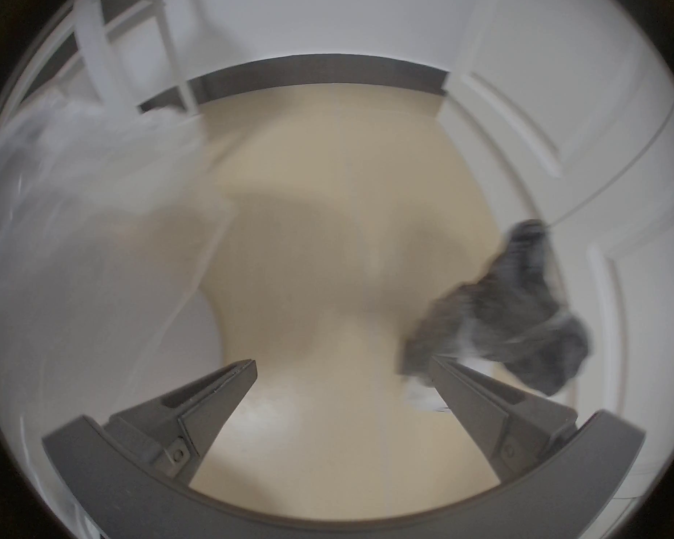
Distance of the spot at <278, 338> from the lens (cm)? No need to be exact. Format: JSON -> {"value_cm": 20}
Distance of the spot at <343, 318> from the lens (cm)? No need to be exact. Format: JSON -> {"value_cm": 21}
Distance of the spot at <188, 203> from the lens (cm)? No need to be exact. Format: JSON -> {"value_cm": 26}
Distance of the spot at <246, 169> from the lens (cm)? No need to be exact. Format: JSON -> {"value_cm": 28}
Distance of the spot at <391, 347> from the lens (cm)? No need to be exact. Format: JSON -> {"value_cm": 20}
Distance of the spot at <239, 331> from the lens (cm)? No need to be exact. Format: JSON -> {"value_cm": 20}
